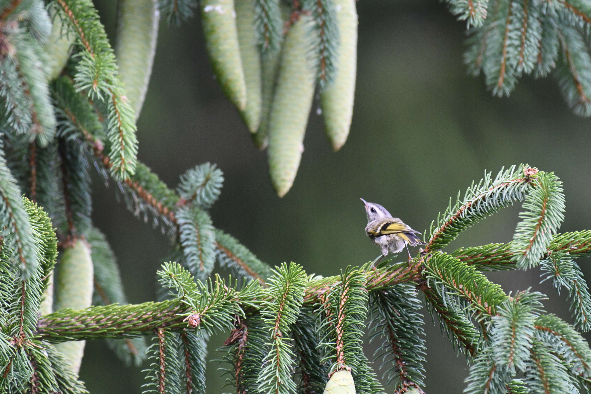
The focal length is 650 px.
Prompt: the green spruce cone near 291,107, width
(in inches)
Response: About 1.0 in across.

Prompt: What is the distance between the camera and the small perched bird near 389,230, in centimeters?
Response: It's about 44.9 cm away.

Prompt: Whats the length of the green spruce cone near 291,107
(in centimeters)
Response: Around 13.3 cm long.

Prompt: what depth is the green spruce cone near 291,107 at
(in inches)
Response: Its depth is about 18.8 in.

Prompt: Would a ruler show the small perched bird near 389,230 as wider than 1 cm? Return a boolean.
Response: True

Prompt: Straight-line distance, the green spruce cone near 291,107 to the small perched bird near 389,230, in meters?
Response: About 0.115 m apart.

